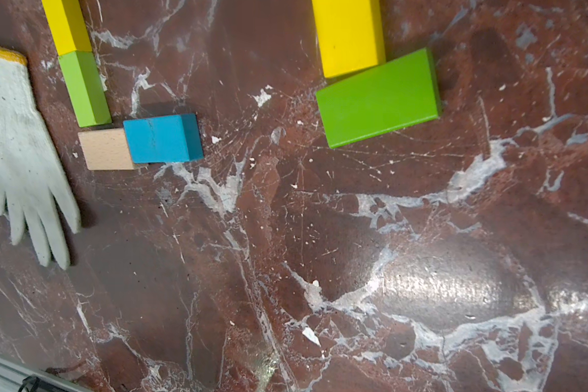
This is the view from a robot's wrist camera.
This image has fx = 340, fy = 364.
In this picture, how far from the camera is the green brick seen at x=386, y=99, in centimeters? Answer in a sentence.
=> From the lens, the green brick seen at x=386, y=99 is about 16.8 centimeters away.
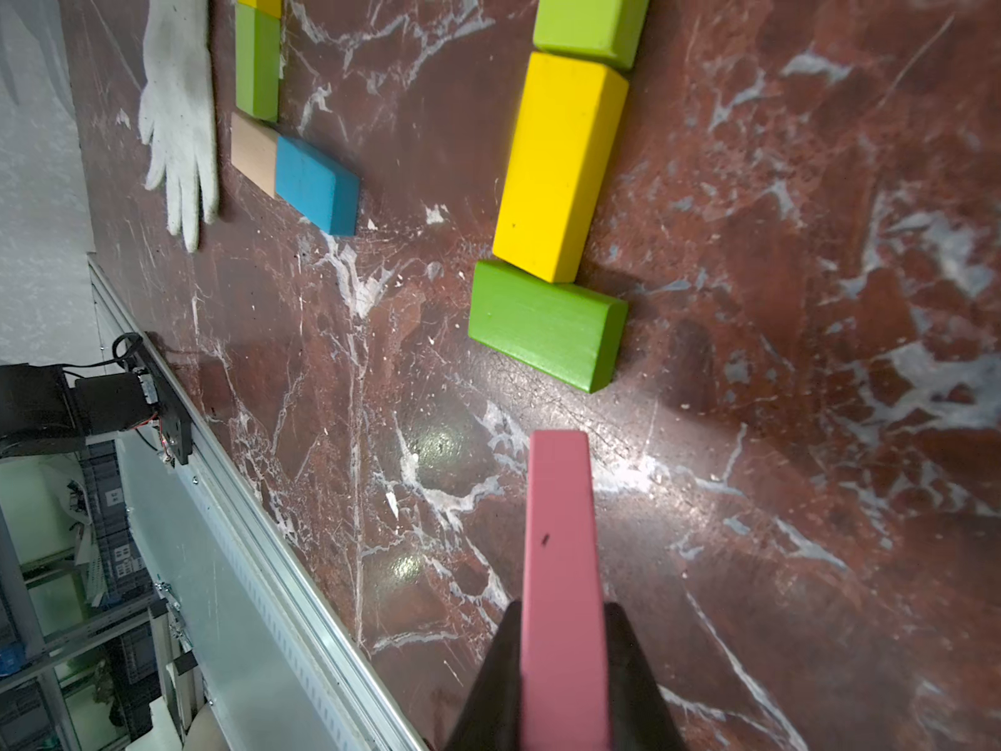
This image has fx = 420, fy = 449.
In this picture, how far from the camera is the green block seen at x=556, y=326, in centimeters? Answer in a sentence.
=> From the lens, the green block seen at x=556, y=326 is about 14.5 centimeters away.
